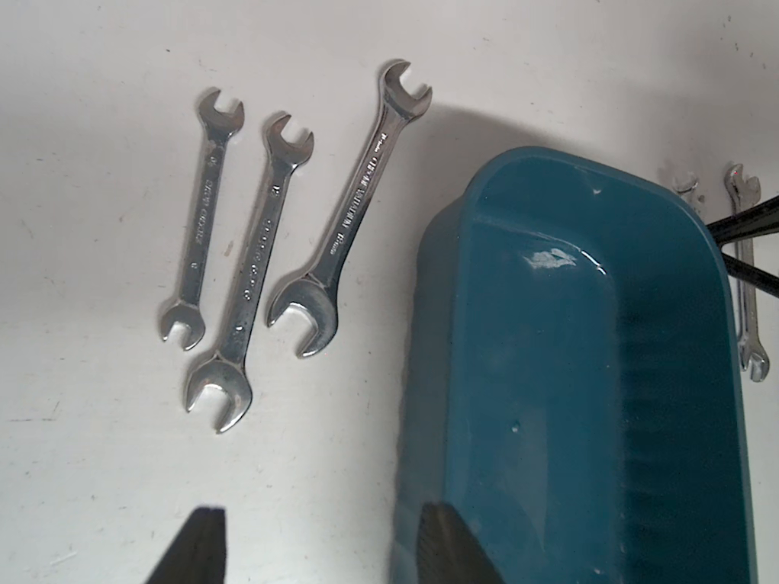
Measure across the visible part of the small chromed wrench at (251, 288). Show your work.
Real size: about 12.3 cm
Opposite edges: (220, 388), (297, 142)
Size in pixels = sqrt((297 - 220)^2 + (388 - 142)^2) = 258 px
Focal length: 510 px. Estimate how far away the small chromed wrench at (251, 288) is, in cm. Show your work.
Depth = focal length * real size / size in pixels = 510 * 12.3 / 258 = 24.3 cm
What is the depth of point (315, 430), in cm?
24.8
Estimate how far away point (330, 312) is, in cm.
26.1
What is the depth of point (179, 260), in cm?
24.4
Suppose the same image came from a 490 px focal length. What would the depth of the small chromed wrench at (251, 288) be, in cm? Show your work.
Depth = focal length * real size / size in pixels = 490 * 12.3 / 258 = 23.4 cm
